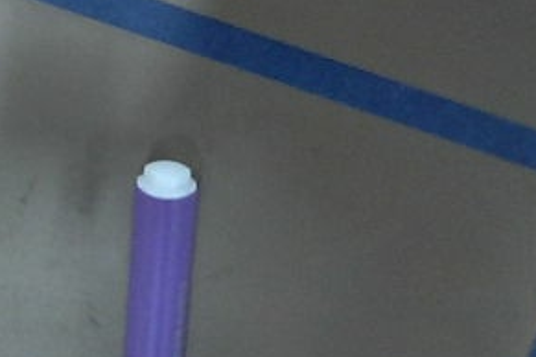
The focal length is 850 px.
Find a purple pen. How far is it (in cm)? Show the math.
Position in the image: (164, 197)
Edge pixels: (126, 342), (183, 346)
Apparent span = sqrt((183 - 126)^2 + (346 - 342)^2) = 57 px
Actual span: about 1.5 cm
Depth = focal length * actual span / apparent span = 850 * 1.5 / 57 = 22.4 cm
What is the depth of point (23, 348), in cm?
23.3
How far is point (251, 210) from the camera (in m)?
0.223
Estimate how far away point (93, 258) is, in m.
0.227
